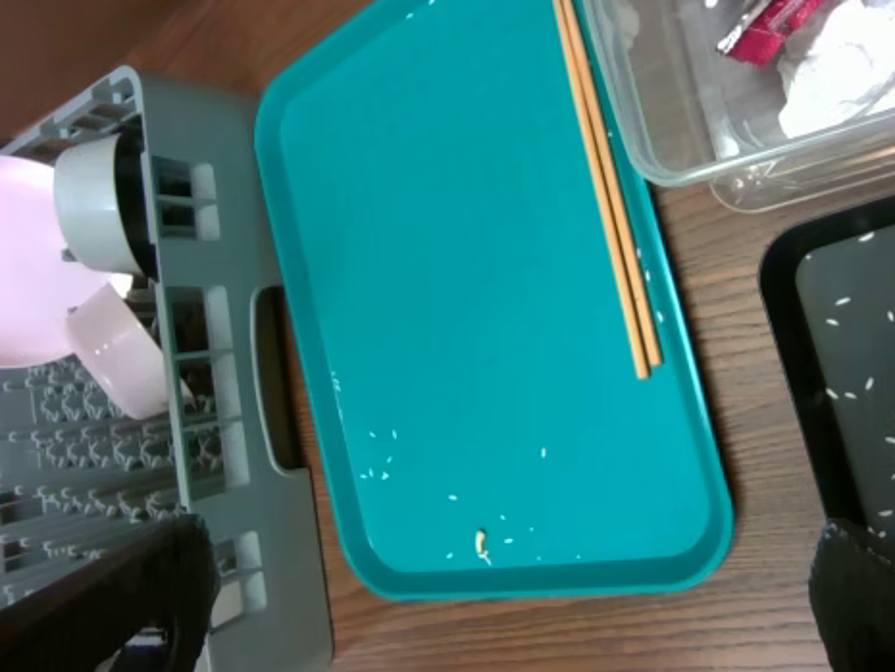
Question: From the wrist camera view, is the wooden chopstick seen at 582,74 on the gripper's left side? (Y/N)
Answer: N

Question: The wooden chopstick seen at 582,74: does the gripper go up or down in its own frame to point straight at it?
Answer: Up.

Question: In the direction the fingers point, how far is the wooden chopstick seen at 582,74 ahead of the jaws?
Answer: About 0.319 metres.

